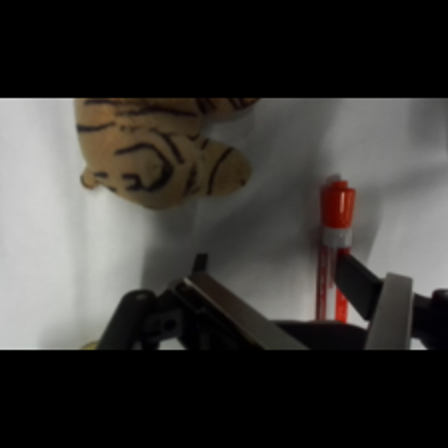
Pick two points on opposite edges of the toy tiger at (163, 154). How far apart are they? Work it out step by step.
Physical span ≈ 7.8 cm
Opposite edges: (83, 154), (241, 154)
Span in pixels = 241 - 83 = 158 px
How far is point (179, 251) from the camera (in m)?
0.163
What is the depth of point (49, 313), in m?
0.168
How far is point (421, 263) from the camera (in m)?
0.173
